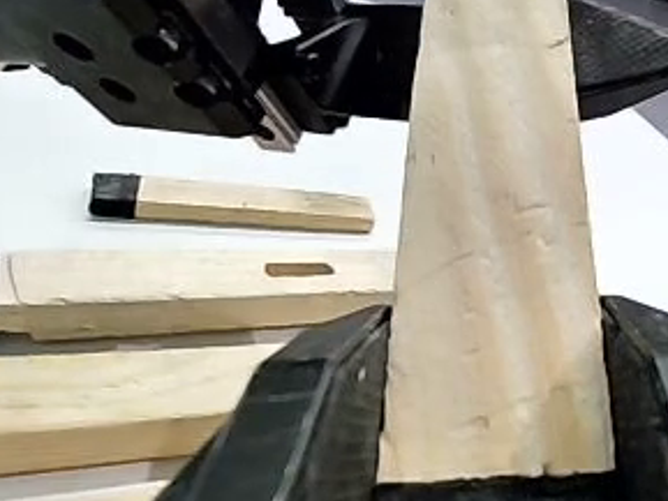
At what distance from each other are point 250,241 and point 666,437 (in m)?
0.33

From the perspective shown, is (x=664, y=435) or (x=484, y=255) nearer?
(x=664, y=435)

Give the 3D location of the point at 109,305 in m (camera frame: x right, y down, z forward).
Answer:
(-0.086, 0.022, 0.296)

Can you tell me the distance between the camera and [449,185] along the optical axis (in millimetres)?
112

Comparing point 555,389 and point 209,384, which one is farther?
point 209,384

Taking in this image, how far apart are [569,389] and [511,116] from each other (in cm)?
5.1

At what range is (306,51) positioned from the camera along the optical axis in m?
0.17

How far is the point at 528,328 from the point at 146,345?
239 mm

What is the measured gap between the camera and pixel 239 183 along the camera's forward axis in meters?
0.44

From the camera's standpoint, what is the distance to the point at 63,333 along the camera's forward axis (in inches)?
11.80

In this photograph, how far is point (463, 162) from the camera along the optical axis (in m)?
0.11

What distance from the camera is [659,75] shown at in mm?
146

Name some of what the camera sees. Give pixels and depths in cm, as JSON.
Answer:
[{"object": "wooden bar", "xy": [495, 158], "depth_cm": 11.3}]

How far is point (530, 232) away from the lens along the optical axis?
0.10 metres

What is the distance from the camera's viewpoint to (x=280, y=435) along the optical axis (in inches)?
2.73

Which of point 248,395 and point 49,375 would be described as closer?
point 248,395

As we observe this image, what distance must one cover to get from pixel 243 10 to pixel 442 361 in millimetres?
94

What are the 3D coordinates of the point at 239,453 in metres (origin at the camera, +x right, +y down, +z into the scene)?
(-0.009, 0.019, 0.068)
